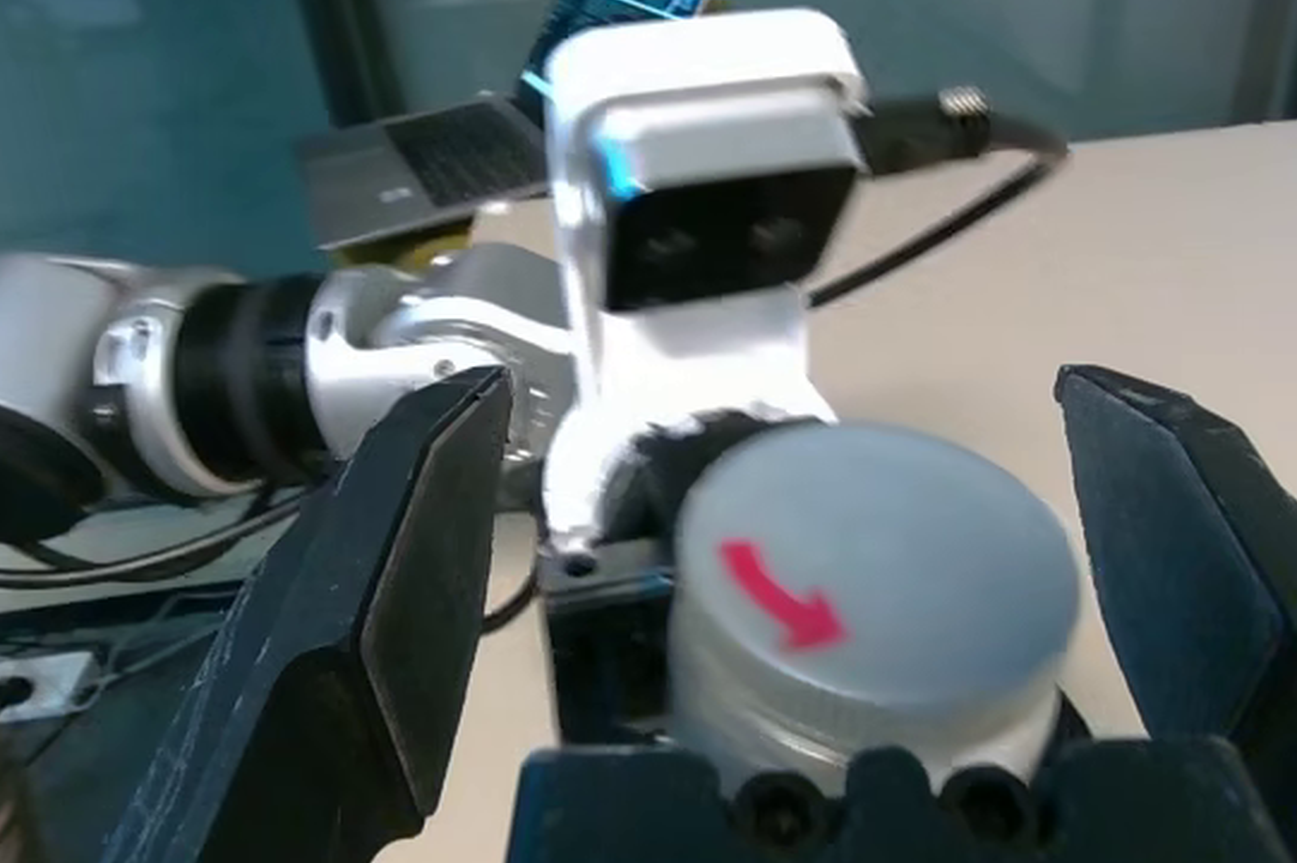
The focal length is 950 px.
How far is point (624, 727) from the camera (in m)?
0.15
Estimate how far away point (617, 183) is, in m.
0.14
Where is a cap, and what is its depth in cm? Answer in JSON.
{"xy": [878, 574], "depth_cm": 11.6}
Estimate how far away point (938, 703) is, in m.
0.10
